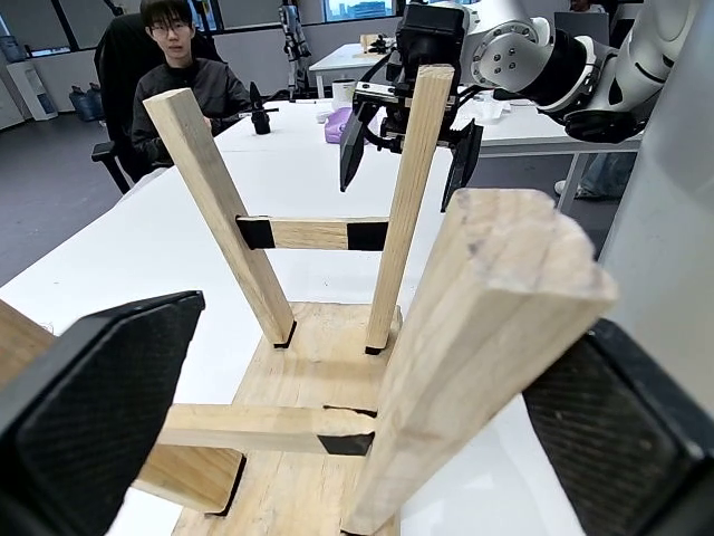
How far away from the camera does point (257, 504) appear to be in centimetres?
23.1

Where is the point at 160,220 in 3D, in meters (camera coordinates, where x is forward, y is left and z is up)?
(0.608, 0.351, 0.115)

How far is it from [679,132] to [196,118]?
248 millimetres

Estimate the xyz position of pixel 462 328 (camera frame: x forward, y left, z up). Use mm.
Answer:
(68, -21, -9)

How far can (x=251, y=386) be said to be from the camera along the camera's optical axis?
295 millimetres

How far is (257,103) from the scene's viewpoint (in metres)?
0.99

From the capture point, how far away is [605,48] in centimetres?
33.2

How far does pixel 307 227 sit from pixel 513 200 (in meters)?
0.19

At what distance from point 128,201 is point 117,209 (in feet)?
0.11

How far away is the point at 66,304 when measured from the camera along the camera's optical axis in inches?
17.14

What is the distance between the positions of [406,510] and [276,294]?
0.20 metres

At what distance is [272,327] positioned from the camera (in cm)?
31.3

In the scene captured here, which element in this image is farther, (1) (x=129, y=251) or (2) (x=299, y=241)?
(1) (x=129, y=251)

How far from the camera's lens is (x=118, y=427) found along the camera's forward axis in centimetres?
6.2

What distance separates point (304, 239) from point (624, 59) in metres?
0.33

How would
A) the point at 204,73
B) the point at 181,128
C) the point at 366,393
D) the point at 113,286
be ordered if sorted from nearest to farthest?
the point at 181,128 → the point at 366,393 → the point at 113,286 → the point at 204,73

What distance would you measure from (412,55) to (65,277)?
0.53 m

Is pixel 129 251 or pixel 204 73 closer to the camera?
pixel 129 251

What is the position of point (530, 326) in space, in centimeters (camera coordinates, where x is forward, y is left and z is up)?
(6.6, -3.4, -0.8)

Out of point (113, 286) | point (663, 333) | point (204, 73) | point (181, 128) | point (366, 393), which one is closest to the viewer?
point (663, 333)

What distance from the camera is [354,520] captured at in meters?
0.18

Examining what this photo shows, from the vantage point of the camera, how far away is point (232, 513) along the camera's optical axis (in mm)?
228

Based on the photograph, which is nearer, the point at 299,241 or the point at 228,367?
the point at 299,241
